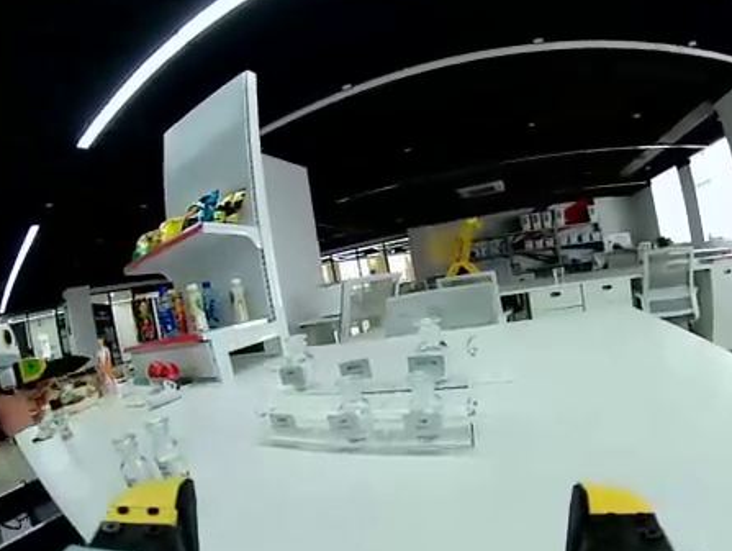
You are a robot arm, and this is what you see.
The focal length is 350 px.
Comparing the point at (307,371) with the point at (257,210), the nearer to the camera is the point at (307,371).
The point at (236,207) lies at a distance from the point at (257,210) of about 9.5 centimetres.
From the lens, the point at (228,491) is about 35.1 centimetres away.
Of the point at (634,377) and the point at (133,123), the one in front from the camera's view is the point at (634,377).
